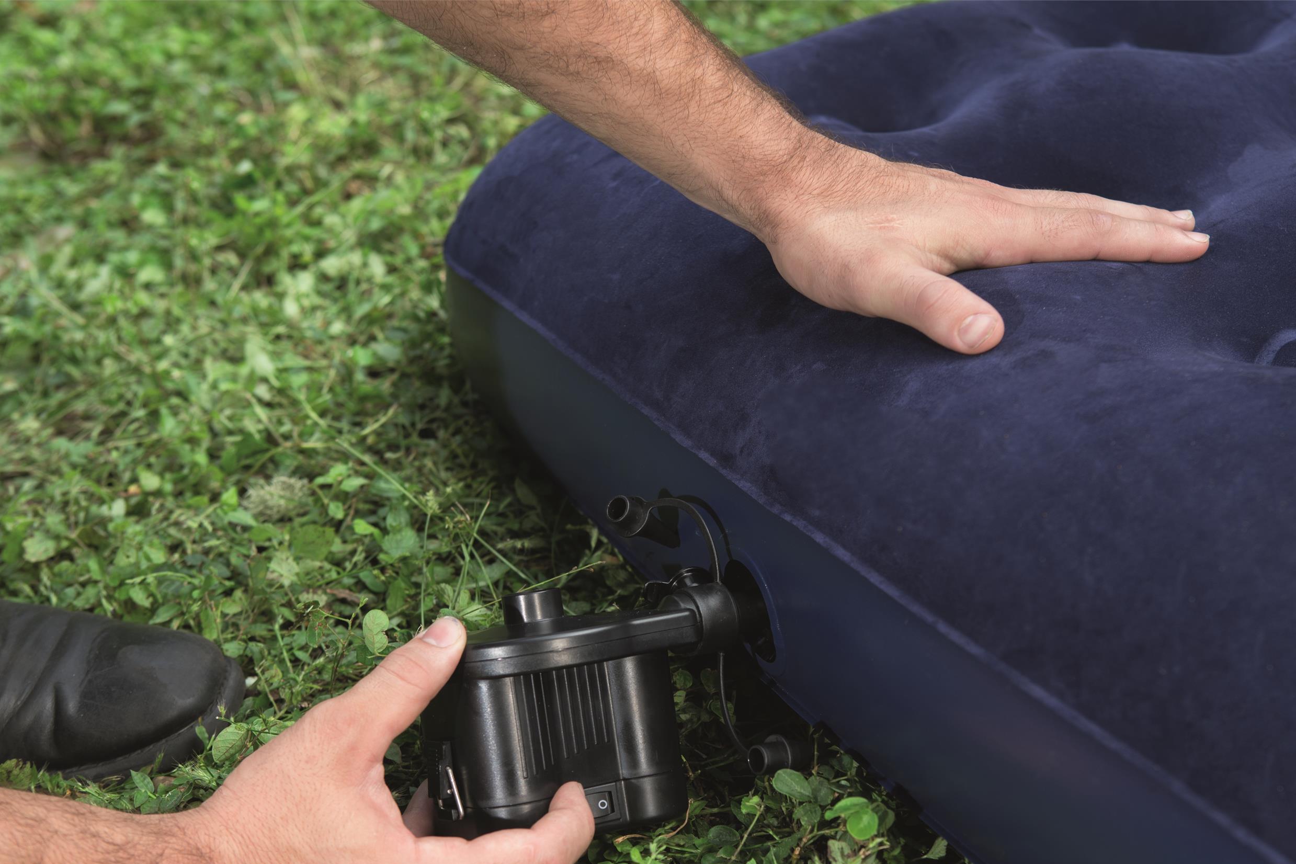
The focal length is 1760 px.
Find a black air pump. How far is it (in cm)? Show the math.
Position in the image: (588, 695)
Opposite edges: (437, 805), (754, 591)
Span in pixels = √((754 - 437)² + (805 - 591)²) = 382 px
Physical span ≈ 14.9 cm
Depth = focal length · physical span / span in pixels = 1760 · 14.9 / 382 = 68.6 cm
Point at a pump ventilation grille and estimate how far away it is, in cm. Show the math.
Position in the image: (563, 714)
Opposite edges: (522, 764), (605, 663)
Span in pixels = √((605 - 522)² + (764 - 663)²) = 131 px
Physical span ≈ 5.0 cm
Depth = focal length · physical span / span in pixels = 1760 · 5.0 / 131 = 67.2 cm
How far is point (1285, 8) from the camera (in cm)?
96.6
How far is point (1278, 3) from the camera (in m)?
0.969
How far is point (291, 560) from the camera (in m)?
0.878
